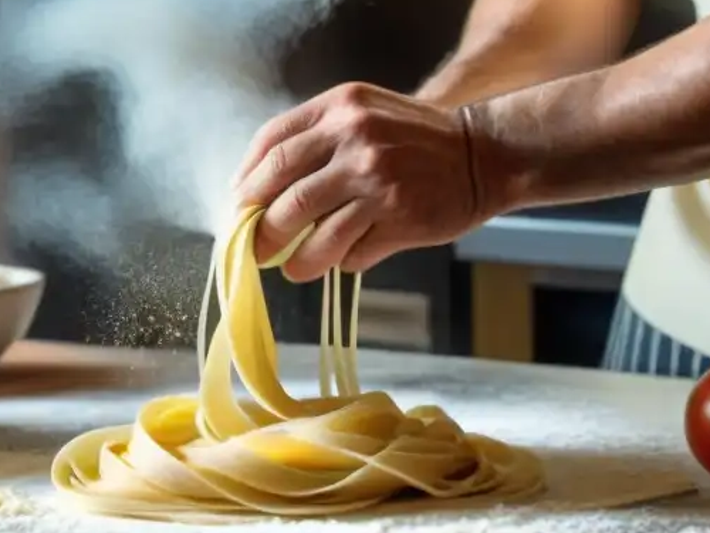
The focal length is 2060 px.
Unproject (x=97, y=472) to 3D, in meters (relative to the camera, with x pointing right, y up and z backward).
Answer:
(-0.17, -0.14, -1.39)

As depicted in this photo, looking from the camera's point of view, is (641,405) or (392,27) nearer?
(641,405)

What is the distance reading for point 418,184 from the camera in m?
1.41

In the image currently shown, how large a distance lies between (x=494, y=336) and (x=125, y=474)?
68.9 inches

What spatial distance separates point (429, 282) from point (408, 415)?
5.50ft

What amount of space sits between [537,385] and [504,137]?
43 cm

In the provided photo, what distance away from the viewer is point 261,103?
3.19 m

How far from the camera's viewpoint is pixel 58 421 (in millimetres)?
1657

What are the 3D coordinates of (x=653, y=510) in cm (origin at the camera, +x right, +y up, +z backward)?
(19, -16, -134)

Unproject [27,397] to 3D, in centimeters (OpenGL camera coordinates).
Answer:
(-28, -11, -177)

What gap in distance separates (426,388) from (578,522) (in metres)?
0.52

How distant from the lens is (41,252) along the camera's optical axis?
298cm

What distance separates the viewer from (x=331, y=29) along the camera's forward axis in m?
3.24

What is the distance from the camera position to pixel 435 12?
3.15 m

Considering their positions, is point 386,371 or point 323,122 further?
point 386,371

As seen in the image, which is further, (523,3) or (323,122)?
(523,3)

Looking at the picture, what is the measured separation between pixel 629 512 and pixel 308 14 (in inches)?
79.9

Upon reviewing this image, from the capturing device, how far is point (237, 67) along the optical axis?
10.2 feet

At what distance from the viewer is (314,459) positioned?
1357mm

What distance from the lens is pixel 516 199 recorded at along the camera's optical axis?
4.74ft

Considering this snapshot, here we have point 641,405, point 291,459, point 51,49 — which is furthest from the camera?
point 51,49

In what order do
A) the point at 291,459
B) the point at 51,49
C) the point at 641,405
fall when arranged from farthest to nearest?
the point at 51,49 > the point at 641,405 > the point at 291,459

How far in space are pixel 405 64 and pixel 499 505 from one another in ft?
6.18
